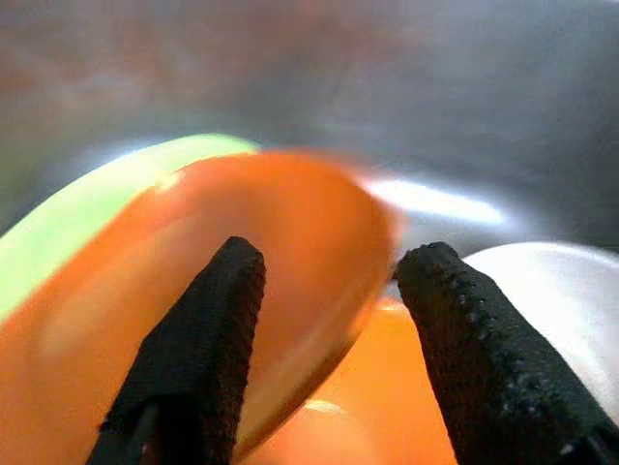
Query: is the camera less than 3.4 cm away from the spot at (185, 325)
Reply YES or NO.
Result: NO
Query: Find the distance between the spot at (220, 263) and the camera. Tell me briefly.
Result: 8.6 cm.
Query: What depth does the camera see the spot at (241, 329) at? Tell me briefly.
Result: I'd say 7.7 cm.
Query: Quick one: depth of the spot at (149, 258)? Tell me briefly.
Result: Approximately 19.8 cm.
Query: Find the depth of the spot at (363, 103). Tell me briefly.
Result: Around 27.7 cm.
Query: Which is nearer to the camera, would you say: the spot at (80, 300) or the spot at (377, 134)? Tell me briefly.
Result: That would be the spot at (80, 300).
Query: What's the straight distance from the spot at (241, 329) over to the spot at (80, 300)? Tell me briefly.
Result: 14.7 cm or so.
